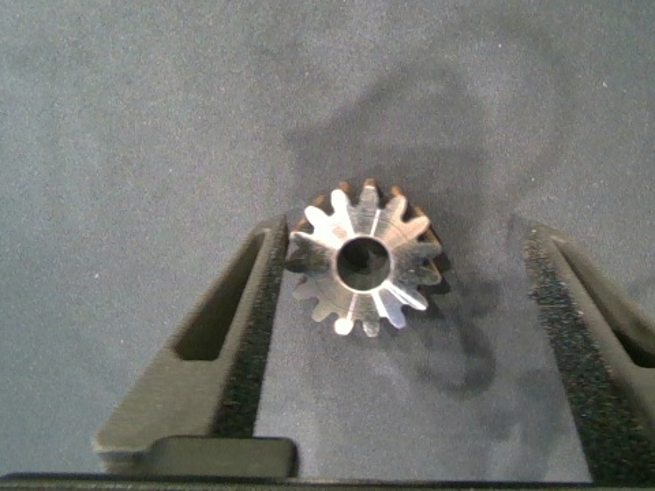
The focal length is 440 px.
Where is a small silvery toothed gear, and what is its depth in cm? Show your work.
Location: (367, 250)
Edges: (316, 299), (422, 211)
Size in the image = sqrt((422 - 316)^2 + (299 - 211)^2) = 138 px
True size ≈ 3.8 cm
Distance from the camera = focal length * true size / size in the image = 440 * 3.8 / 138 = 12.1 cm
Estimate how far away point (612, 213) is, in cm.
14.2
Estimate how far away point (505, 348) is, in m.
0.153
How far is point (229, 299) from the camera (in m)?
0.092
